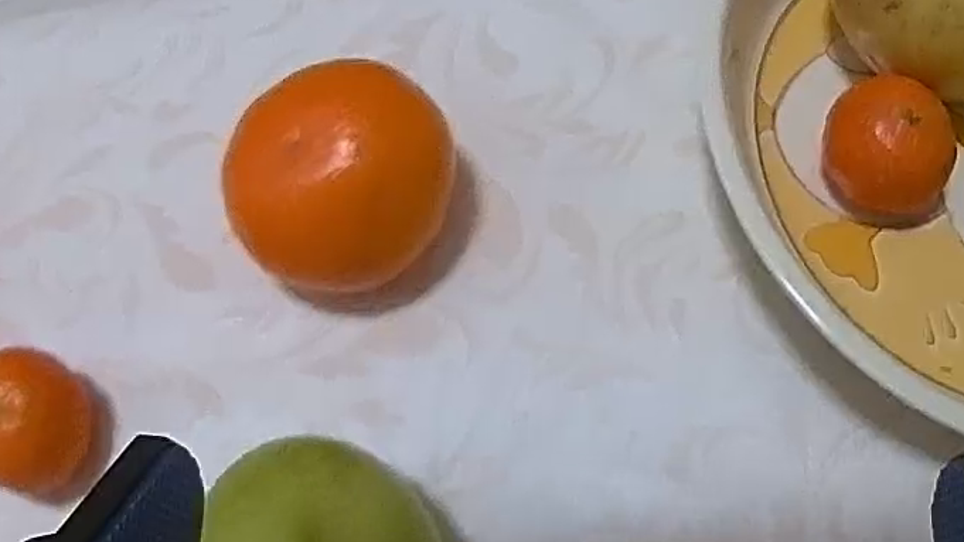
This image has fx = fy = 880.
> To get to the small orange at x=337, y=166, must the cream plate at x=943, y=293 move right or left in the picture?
left
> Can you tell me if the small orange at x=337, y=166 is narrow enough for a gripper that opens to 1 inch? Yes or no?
no
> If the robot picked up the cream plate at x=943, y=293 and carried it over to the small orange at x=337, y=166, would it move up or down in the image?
up
